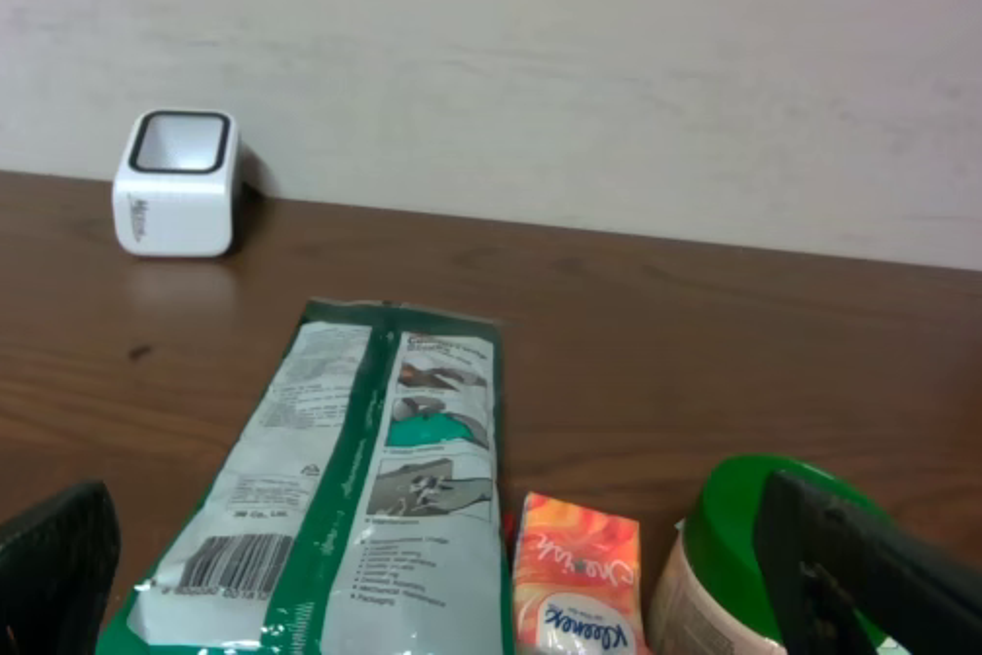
How far should the jaws open to grab the barcode in centimeters? Answer in JSON.
Answer:
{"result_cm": 3.6}
